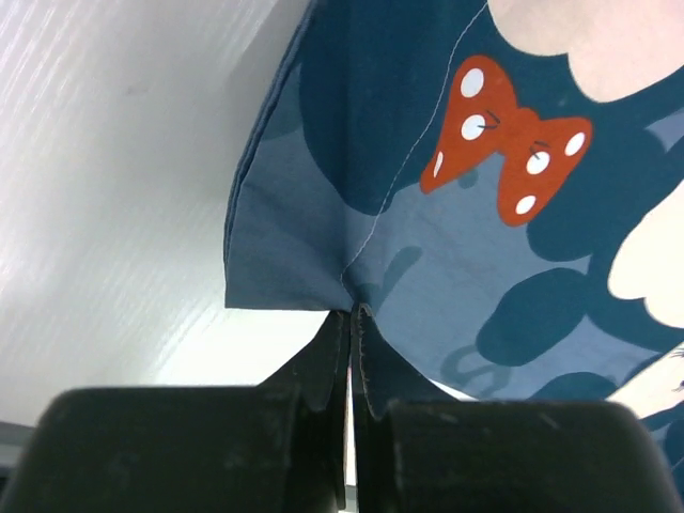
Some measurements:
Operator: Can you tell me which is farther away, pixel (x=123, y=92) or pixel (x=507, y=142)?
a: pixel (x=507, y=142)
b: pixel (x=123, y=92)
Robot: a
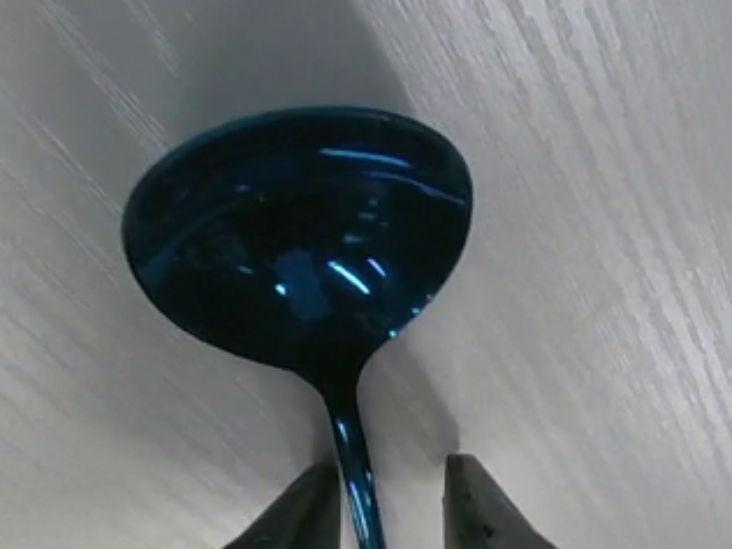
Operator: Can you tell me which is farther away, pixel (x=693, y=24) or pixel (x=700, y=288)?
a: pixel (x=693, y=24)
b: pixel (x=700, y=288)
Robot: b
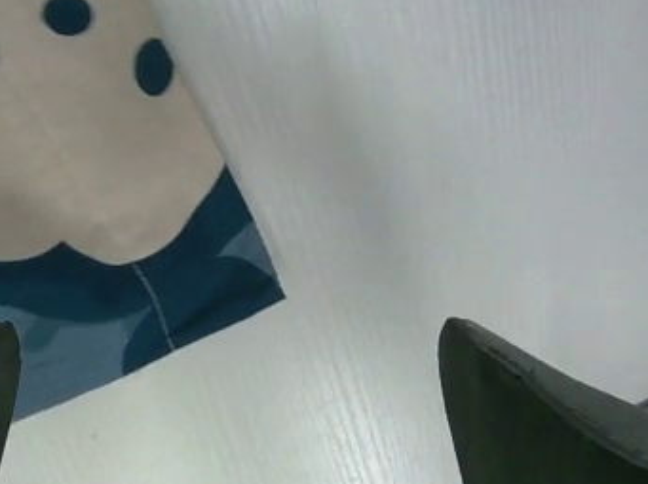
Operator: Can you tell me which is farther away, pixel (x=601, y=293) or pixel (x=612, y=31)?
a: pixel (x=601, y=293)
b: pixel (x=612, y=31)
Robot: a
